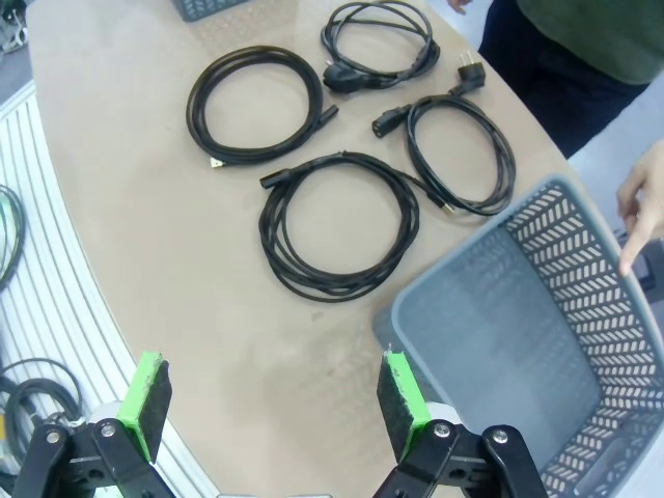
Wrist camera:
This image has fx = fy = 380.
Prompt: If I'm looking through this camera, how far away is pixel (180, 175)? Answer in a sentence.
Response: Pixel (180, 175) is at a depth of 15.6 inches.

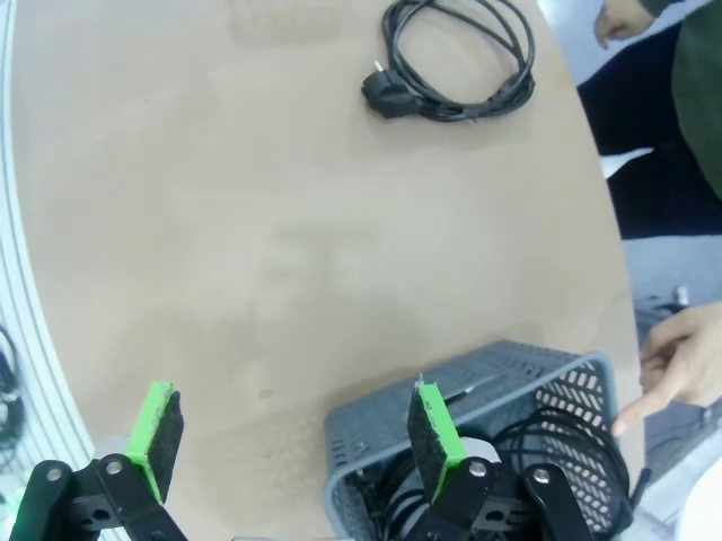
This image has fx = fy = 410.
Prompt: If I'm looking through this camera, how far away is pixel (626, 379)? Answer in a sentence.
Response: Pixel (626, 379) is at a depth of 16.3 inches.

